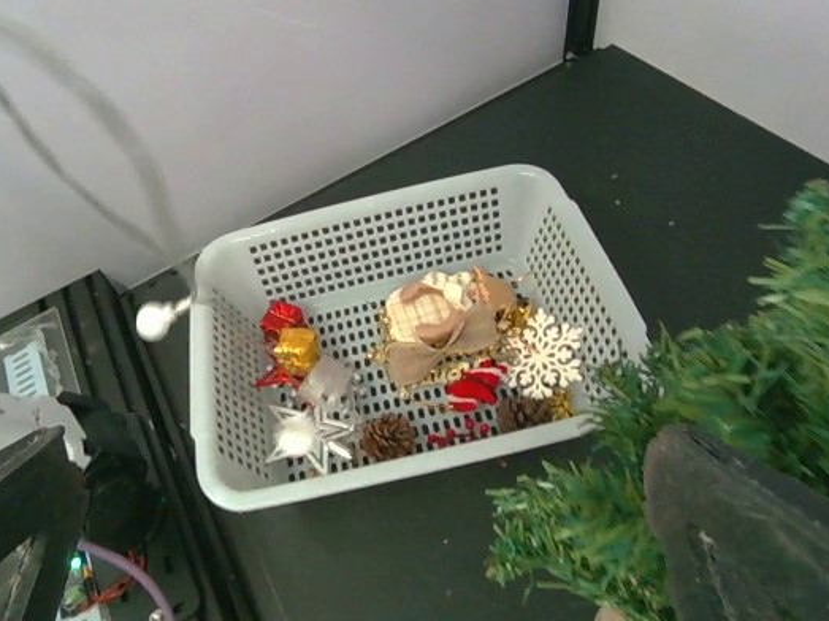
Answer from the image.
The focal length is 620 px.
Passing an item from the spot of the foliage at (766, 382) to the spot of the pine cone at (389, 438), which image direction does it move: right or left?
Left.
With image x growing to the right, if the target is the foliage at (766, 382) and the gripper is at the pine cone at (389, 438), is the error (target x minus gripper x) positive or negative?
Positive.
